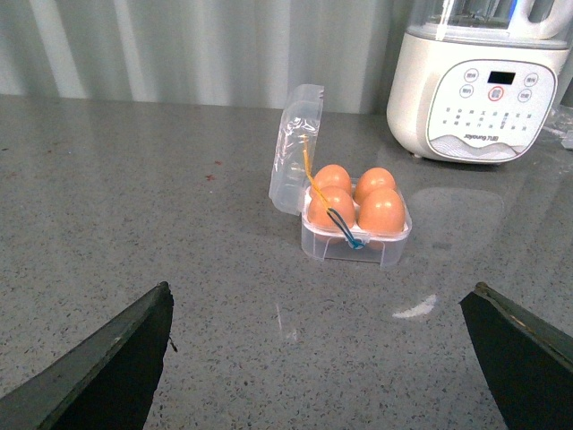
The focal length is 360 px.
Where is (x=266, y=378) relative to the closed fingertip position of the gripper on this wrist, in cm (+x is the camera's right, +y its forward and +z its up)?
(-2.1, 12.5, -7.9)

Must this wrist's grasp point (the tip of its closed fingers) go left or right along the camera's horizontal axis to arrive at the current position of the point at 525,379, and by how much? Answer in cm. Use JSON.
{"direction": "right", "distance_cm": 4.5}

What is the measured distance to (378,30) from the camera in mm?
674

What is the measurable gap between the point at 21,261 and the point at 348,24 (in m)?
0.646

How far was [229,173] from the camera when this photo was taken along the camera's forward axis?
0.474m

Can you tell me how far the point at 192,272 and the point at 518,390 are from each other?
262mm

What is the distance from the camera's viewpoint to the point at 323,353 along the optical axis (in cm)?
24.5

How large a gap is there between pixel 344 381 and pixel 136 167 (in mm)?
385

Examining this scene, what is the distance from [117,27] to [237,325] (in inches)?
26.44

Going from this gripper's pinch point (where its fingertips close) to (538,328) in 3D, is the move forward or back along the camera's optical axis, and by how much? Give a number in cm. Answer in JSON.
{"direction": "back", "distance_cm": 2.3}

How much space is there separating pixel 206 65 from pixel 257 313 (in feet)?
1.956

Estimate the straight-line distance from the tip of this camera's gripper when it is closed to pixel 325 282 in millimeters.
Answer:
206

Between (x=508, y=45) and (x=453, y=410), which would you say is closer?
(x=453, y=410)

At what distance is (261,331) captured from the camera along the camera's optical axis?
0.849 feet

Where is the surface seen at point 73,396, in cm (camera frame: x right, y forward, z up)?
(-3.7, 6.1, -3.0)

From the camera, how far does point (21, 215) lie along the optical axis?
36.8 centimetres

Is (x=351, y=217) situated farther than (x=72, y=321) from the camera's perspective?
Yes

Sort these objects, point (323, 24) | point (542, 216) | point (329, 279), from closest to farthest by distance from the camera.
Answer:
point (329, 279), point (542, 216), point (323, 24)

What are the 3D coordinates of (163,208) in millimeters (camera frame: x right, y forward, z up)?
(-135, 392, 13)

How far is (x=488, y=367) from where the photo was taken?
0.297ft

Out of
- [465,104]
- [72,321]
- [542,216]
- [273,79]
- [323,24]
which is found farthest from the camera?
[273,79]

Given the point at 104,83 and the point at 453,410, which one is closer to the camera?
the point at 453,410

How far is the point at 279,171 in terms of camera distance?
30.0 cm

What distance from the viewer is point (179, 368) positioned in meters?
0.230

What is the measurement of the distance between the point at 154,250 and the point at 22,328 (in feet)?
0.373

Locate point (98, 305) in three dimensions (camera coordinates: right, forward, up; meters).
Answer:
(-0.143, 0.271, -0.065)

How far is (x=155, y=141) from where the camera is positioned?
22.00 inches
